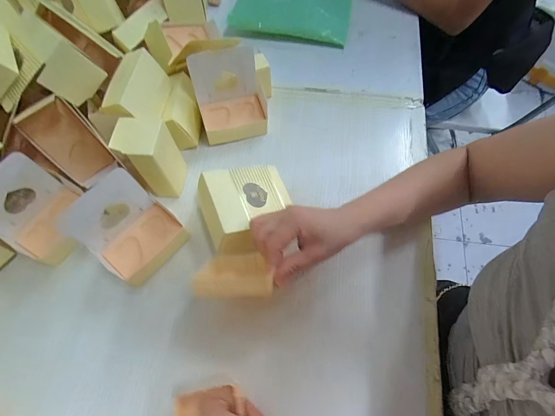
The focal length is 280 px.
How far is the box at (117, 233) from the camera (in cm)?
35.7
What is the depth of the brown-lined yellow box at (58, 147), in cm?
36.7
